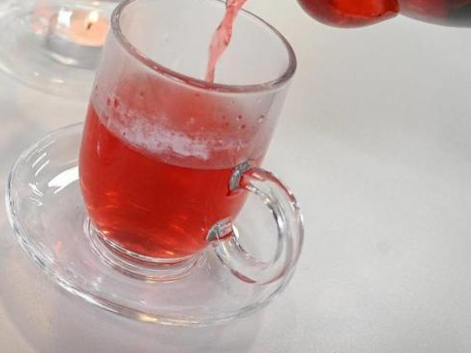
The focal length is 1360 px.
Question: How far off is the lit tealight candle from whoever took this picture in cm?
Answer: 63.2cm

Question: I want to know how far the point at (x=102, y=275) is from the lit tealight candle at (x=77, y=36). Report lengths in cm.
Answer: 15.4cm

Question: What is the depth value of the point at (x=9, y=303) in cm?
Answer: 49.6cm

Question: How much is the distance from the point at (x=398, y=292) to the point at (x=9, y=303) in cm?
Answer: 15.6cm

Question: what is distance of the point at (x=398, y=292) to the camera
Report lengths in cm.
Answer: 53.4cm

